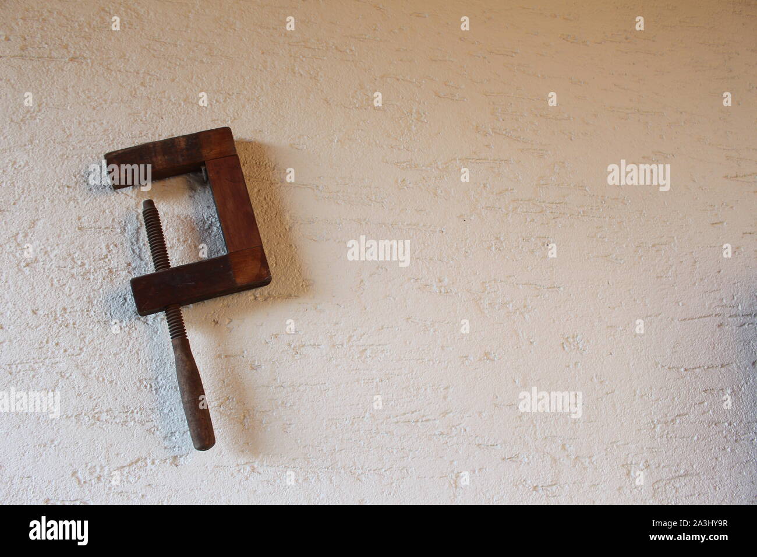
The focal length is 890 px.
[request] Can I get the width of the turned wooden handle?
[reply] 3 centimeters
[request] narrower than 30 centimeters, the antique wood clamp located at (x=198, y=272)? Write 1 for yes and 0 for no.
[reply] 1
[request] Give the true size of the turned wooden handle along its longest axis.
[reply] 13 centimeters
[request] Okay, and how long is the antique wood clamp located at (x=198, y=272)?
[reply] 38 centimeters
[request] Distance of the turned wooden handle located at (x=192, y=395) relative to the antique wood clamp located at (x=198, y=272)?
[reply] 14 centimeters
